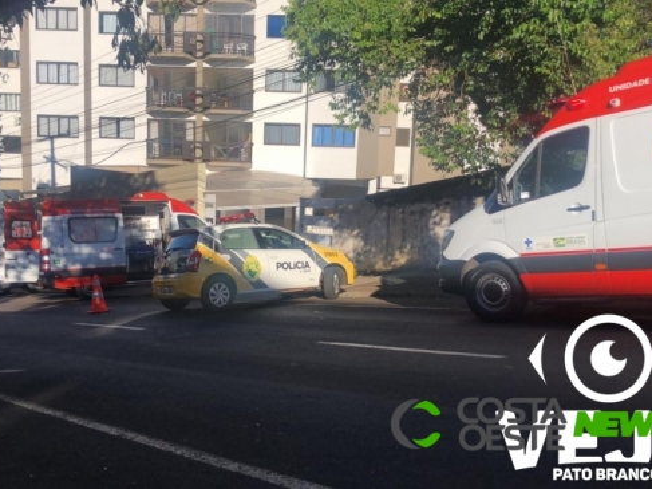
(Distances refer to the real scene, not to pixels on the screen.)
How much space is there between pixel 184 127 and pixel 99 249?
1956 cm

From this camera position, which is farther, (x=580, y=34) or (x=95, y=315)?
(x=95, y=315)

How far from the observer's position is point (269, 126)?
39.8 m

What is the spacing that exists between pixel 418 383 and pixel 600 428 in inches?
73.6

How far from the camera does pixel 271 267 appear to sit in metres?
14.8

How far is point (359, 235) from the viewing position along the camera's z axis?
21725mm

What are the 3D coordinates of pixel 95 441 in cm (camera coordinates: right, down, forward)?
(-175, 149, 611)

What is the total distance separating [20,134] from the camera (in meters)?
42.9

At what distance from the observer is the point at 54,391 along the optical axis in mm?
7964

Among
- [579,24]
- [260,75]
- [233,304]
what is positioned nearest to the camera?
[579,24]

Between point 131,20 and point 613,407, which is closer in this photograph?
point 613,407

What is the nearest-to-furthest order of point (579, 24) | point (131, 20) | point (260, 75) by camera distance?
1. point (131, 20)
2. point (579, 24)
3. point (260, 75)

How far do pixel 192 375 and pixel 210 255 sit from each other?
6078 millimetres

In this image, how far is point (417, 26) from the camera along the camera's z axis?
51.9 feet

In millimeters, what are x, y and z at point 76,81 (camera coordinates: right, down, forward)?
(-12890, -8460, 41610)

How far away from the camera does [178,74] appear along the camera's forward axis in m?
39.9

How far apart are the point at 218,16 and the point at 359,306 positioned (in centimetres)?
2865

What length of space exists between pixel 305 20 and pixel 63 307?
8.80 metres

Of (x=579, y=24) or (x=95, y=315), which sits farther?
(x=95, y=315)

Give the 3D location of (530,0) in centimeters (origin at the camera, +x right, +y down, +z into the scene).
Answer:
(315, -375, 1271)

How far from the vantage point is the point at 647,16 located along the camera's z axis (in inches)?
596

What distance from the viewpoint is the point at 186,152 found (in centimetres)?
3968

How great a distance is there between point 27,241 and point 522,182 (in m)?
17.9
